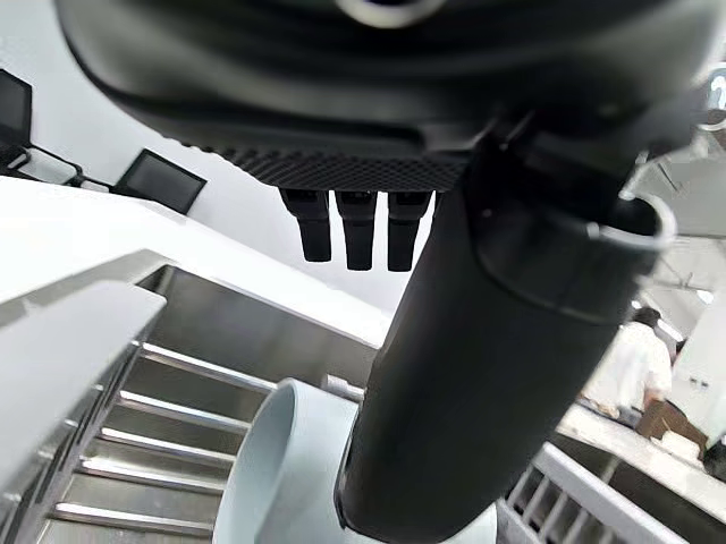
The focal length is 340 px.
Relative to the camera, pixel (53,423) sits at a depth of 84 millimeters.
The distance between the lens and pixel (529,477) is 304 millimeters.
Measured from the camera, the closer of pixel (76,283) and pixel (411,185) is pixel (411,185).
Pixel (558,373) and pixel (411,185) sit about 50 millimeters from each other.
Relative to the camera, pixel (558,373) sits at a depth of 53 millimeters.
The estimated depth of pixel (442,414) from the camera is 60 millimeters.
